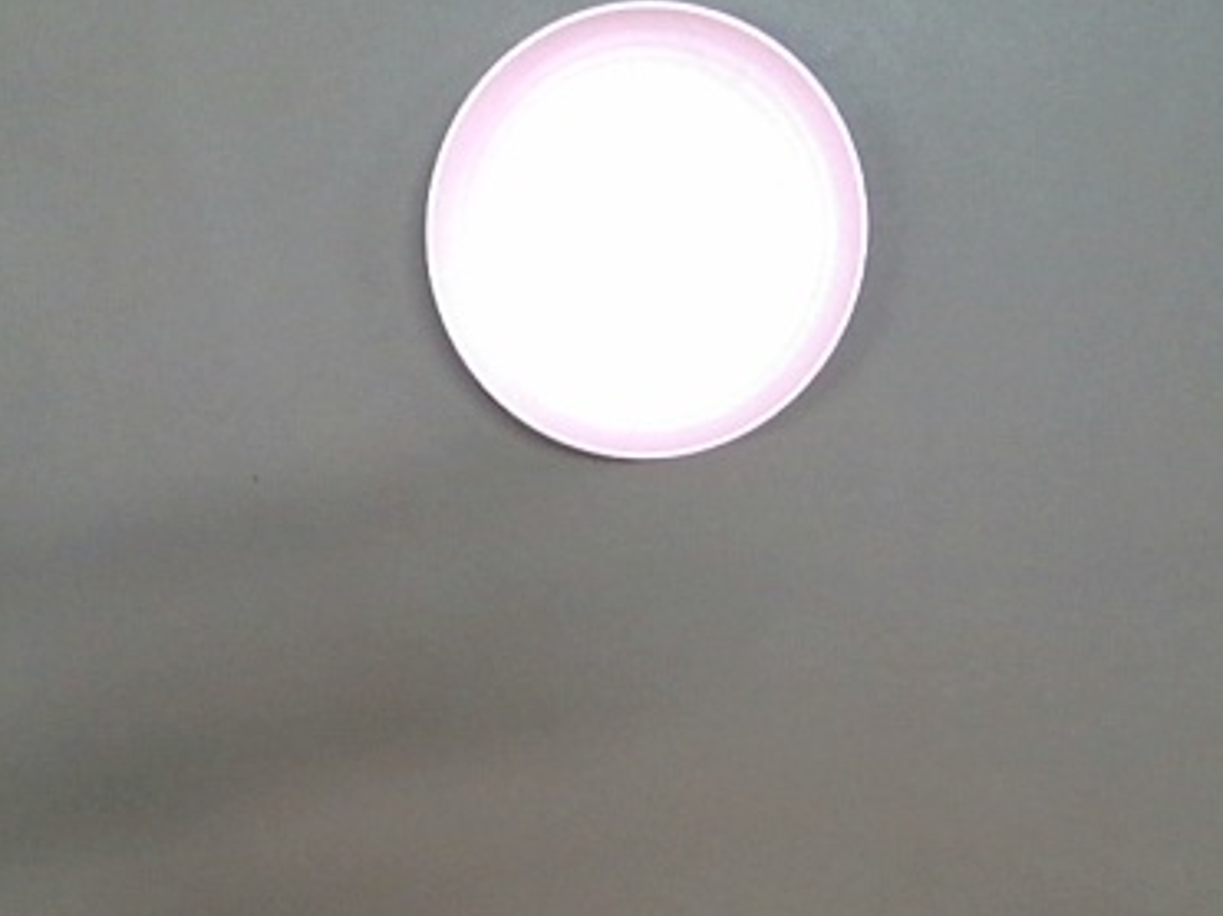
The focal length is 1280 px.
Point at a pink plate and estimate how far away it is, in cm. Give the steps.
Position in the image: (651, 189)
Opposite edges: (646, 1), (646, 456)
Size in pixels = 456 - 1 = 455 px
True size ≈ 19.7 cm
Distance from the camera = focal length × true size / size in pixels = 1280 × 19.7 / 455 = 55.4 cm
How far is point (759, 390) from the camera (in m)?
0.591
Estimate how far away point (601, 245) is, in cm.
57.9
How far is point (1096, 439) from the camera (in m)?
0.619
